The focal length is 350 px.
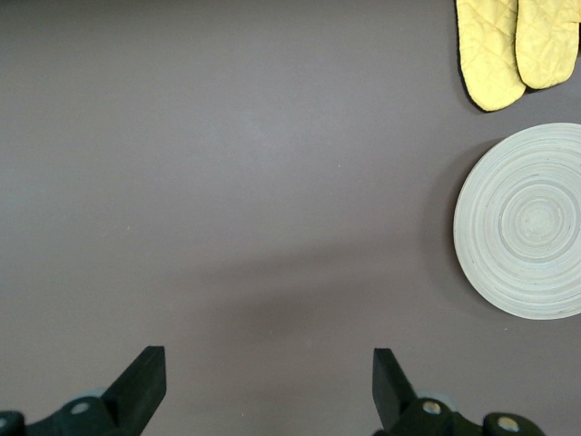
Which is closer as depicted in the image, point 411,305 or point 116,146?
point 116,146

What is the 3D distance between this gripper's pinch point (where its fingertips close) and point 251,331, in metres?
0.422

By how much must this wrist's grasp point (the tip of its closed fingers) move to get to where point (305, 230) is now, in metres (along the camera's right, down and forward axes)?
(0.029, -0.049, 0.385)

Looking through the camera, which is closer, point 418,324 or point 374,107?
point 374,107

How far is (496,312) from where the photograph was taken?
0.573 metres

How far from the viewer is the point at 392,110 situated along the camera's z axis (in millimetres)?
533

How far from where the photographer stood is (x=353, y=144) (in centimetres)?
53.8

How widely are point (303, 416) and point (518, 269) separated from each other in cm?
42.2

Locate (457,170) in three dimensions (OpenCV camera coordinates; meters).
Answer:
(0.255, -0.080, 0.546)

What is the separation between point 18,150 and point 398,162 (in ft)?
1.906

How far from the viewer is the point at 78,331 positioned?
562 millimetres

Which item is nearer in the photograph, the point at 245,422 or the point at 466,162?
the point at 466,162

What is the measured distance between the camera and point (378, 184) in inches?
21.47

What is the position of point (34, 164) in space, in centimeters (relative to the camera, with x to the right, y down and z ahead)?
(-39.5, -8.7, 53.3)

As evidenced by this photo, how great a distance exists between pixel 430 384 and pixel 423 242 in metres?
0.242

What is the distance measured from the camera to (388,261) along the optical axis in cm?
55.9

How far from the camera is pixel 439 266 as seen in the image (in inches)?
22.13

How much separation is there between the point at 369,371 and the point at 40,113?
0.653m

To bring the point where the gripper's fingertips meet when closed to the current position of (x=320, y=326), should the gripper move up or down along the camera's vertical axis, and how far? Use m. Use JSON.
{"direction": "down", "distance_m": 0.106}

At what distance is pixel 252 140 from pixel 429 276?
353 mm

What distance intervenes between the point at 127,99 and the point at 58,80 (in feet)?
0.344

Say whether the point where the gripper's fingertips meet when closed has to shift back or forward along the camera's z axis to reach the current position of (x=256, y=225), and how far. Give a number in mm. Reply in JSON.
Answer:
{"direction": "forward", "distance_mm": 383}

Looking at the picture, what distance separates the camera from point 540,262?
0.552 m

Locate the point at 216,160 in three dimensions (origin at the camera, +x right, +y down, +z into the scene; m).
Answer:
(-0.117, -0.094, 0.536)

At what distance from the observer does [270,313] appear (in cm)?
56.3
